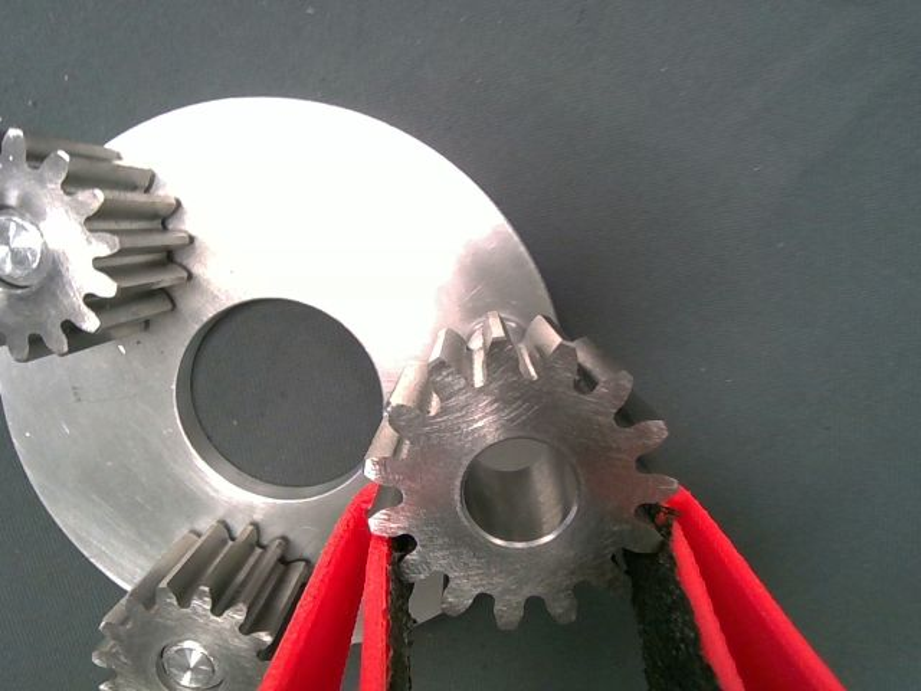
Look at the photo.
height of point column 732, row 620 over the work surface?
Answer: ~0.071 meters
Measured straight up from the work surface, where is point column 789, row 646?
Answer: ~0.078 meters
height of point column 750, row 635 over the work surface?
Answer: ~0.073 meters
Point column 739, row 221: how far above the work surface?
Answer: ~0.000 meters
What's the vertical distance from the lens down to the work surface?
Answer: ~0.130 meters
